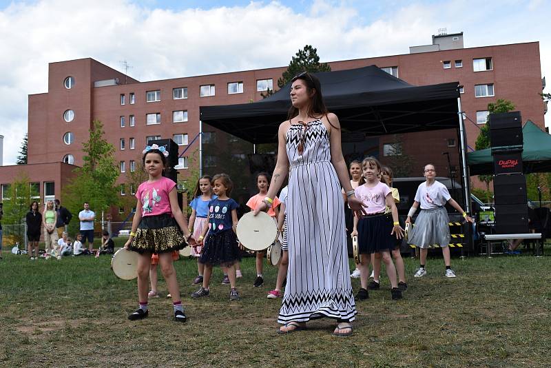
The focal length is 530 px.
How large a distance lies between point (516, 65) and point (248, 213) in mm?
48435

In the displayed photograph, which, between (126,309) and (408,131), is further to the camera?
(408,131)

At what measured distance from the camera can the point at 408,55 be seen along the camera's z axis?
161 feet

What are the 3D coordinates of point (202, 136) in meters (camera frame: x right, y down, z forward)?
(-2.01, -1.31, 14.68)

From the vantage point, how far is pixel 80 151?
2349 inches

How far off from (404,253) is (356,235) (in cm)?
955

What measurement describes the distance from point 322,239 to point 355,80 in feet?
34.5

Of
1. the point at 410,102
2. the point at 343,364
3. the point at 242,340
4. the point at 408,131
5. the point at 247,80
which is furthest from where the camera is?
the point at 247,80

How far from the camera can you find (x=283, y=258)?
6.91 metres

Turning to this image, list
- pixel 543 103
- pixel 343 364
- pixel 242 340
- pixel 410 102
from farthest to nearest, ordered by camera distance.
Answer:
1. pixel 543 103
2. pixel 410 102
3. pixel 242 340
4. pixel 343 364

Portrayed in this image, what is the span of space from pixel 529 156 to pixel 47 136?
57.8m

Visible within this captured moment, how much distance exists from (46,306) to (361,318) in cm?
379

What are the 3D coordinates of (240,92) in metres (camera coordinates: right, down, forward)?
(-3.66, -9.61, 55.84)

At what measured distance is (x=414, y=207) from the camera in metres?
8.71

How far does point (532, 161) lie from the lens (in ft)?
50.7

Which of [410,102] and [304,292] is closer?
[304,292]

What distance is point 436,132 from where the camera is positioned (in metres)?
15.1

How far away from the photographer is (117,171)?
37.8 metres

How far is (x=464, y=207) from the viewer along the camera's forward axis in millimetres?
13250

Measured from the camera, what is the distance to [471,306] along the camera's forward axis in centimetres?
553

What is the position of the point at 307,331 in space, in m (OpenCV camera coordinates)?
(0.27, 1.25, 4.48)

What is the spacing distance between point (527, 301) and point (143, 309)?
4.06 metres
